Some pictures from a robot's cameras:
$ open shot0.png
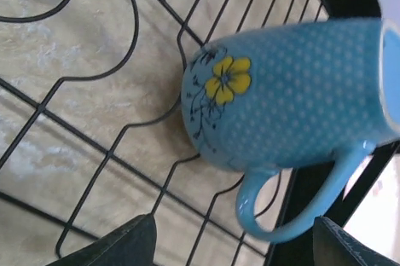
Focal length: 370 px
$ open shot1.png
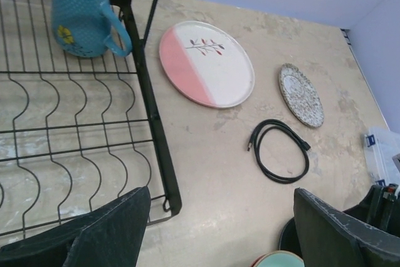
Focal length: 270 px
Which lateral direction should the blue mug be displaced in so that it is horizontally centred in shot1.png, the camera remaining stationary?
right
